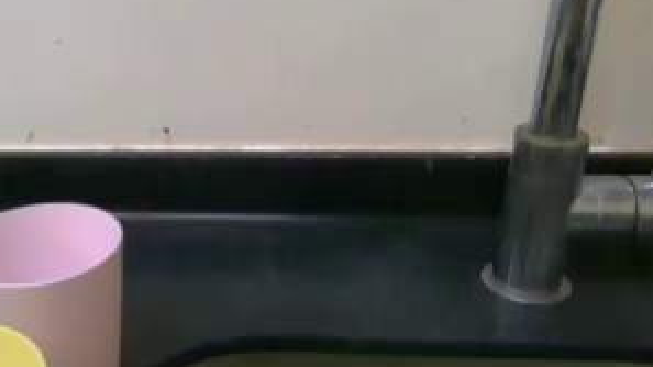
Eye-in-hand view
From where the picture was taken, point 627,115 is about 51.0cm away.
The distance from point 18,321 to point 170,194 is 22.2cm.
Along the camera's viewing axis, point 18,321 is 28.0cm out.
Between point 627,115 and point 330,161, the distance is 19.5cm.
